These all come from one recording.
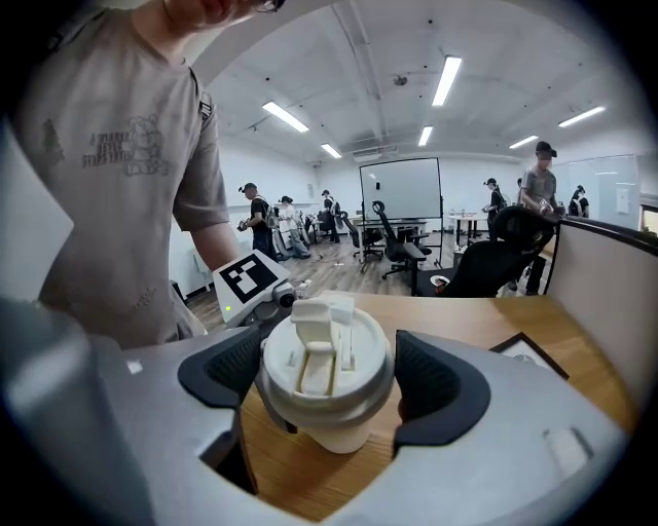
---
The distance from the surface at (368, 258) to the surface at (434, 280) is 7.2 feet.
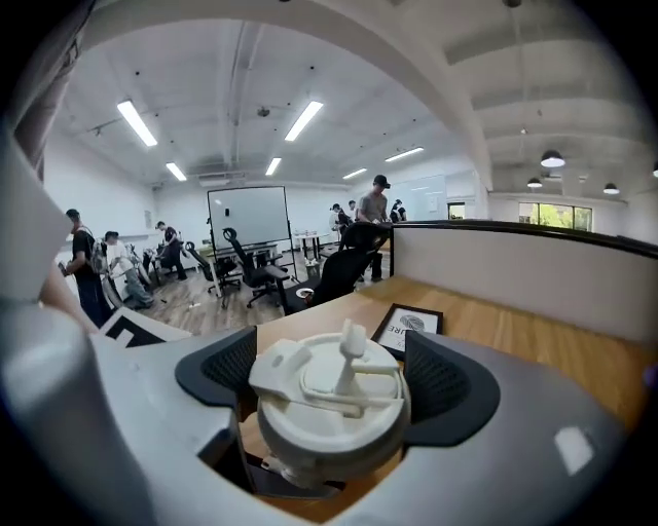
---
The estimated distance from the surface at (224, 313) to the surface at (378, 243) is 7.1 feet.
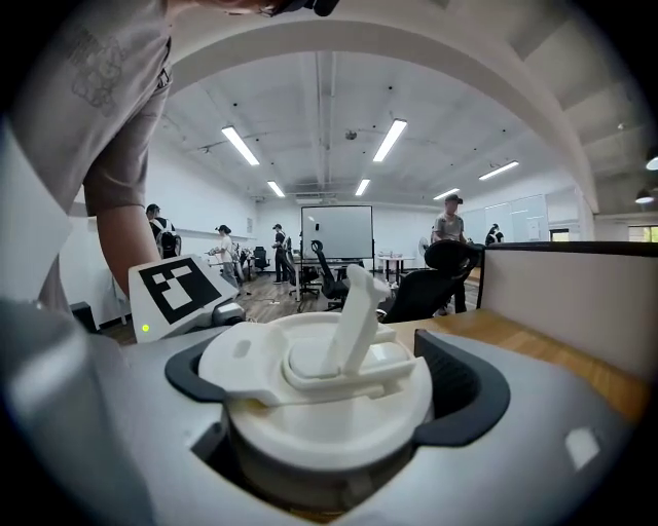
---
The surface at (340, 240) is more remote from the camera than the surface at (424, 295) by 6.2 feet.
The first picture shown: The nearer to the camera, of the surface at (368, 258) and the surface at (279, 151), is the surface at (368, 258).
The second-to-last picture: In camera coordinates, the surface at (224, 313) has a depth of 6.1 feet.
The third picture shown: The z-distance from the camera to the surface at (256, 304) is 8.7 feet.
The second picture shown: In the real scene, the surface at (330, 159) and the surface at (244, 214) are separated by 15.3 feet, point to point.
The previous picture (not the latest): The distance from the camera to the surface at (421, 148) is 10.5 feet.
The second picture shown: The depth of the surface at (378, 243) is 2.7 feet.
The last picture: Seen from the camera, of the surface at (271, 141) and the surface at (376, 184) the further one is the surface at (376, 184).
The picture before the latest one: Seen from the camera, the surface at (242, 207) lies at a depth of 7.0 feet.
